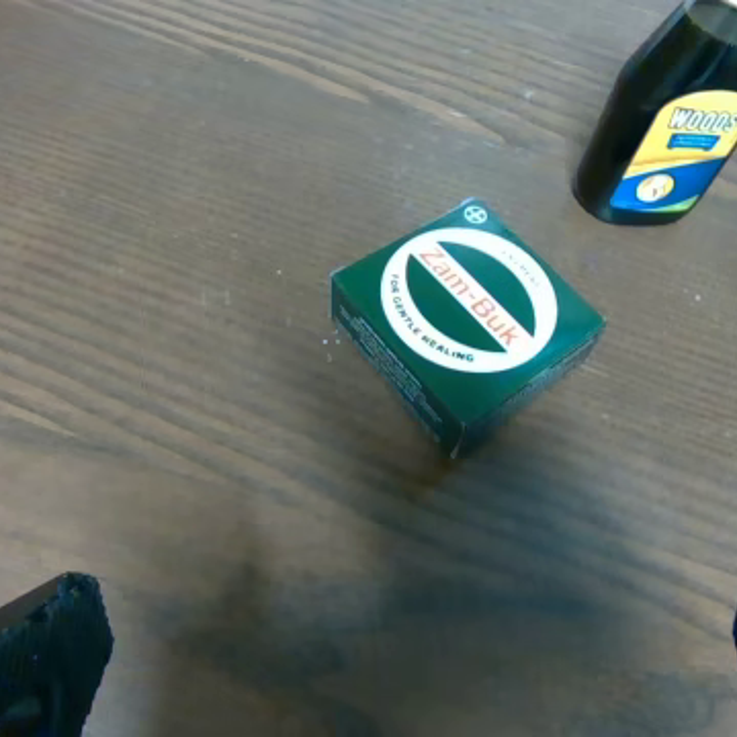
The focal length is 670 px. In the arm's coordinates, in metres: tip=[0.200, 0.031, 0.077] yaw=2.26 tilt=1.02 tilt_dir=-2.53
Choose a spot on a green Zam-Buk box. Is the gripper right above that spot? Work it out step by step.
Green Zam-Buk box: pixel (467, 320)
Where the gripper would land: (353, 685)
Gap right in the picture ≈ 0.028 m
Gap up in the picture ≈ 0.100 m
Picture right, in the arm's axes = (cos(yaw), sin(yaw)) = (cos(2.26), sin(2.26)) = (-0.636, 0.772)
Picture up, in the arm's axes = (-sin(yaw), cos(yaw)) = (-0.772, -0.636)
Move = gap right * picture right + gap up * picture up = 0.028 * (-0.636, 0.772) + 0.100 * (-0.772, -0.636) = (-0.095, -0.042) m
Goal = tip + move = (0.200, 0.031) + (-0.095, -0.042) = (0.105, -0.011) m
Distance to move = sqrt((-0.095)^2 + (-0.042)^2) = 0.104 m
Lined up (within 0.02 m)? 0.104 >= 0.02, so no
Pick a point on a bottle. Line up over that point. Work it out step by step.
Bottle: pixel (684, 103)
Where the gripper would land: (353, 685)
Gap right in the picture ≈ 0.098 m
Gap up in the picture ≈ 0.173 m
Picture right, in the arm's axes = (cos(yaw), sin(yaw)) = (cos(2.26), sin(2.26)) = (-0.636, 0.772)
Picture up, in the arm's axes = (-sin(yaw), cos(yaw)) = (-0.772, -0.636)
Move = gap right * picture right + gap up * picture up = 0.098 * (-0.636, 0.772) + 0.173 * (-0.772, -0.636) = (-0.196, -0.034) m
Goal = tip + move = (0.200, 0.031) + (-0.196, -0.034) = (0.004, -0.003) m
Distance to move = sqrt((-0.196)^2 + (-0.034)^2) = 0.199 m
Lined up before the move (within 0.02 m)? 0.199 >= 0.02, so no
